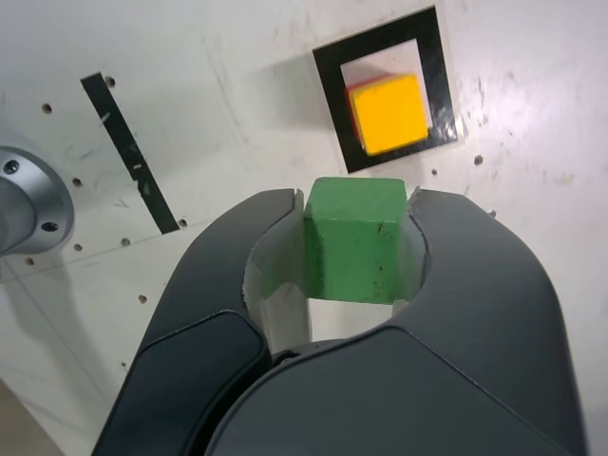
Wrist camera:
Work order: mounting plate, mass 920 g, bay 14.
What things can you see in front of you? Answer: I can see my gripper holding a green block, a yellow block stacked on a red one inside a black square outline, a black strip, and a round metal fixture on a white surface.
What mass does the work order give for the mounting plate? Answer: 920 g
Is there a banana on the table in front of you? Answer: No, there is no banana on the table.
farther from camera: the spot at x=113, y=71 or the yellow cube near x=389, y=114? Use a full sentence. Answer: As for the spot at x=113, y=71 and the yellow cube near x=389, y=114, the farther away is the spot at x=113, y=71.
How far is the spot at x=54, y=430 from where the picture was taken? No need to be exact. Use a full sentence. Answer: In this image, the depth of the spot at x=54, y=430 is roughly 48 cm.
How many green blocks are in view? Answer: There is one green block in view.
